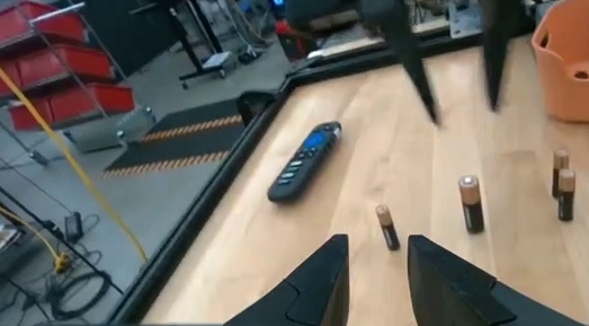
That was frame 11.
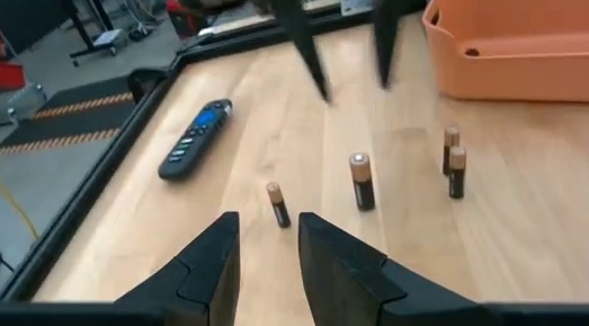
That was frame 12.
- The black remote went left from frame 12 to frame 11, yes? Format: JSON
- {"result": "no"}
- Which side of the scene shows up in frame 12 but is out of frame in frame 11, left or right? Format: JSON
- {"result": "right"}
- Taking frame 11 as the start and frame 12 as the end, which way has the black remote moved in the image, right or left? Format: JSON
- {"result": "left"}
